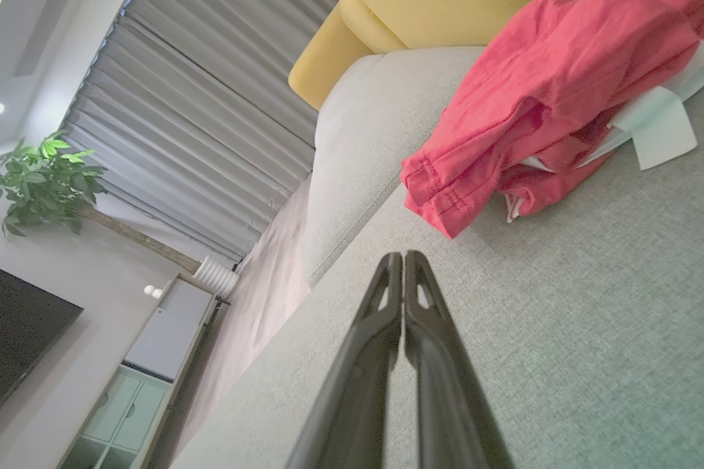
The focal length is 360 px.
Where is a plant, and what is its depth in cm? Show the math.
Location: (48, 184)
Edge pixels: (17, 235), (70, 147)
Size in the image = sqrt((70 - 17)**2 + (235 - 147)**2) = 103 px
True size ~ 77.7 cm
Depth = focal length * true size / size in the image = 360 * 77.7 / 103 = 271.6 cm
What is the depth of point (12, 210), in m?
2.503
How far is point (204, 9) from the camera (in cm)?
299.9
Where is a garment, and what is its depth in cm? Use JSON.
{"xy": [560, 87], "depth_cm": 15.9}
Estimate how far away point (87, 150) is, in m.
3.289
